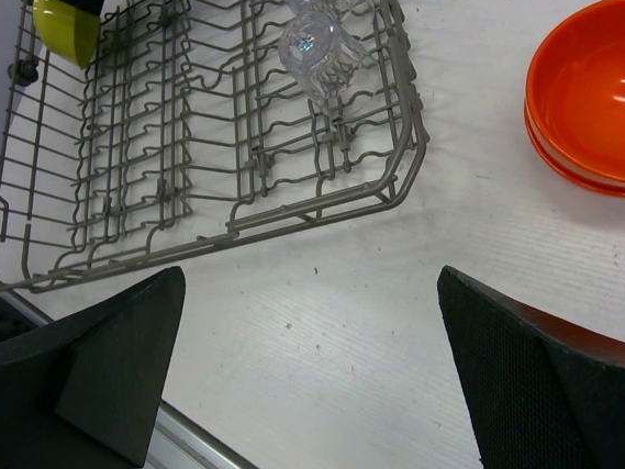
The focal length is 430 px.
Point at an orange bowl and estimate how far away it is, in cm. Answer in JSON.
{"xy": [590, 90], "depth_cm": 25.2}
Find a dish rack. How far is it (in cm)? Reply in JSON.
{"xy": [177, 149], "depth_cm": 46.4}
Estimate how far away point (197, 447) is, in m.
0.372
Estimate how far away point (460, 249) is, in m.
0.308
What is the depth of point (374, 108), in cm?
36.3
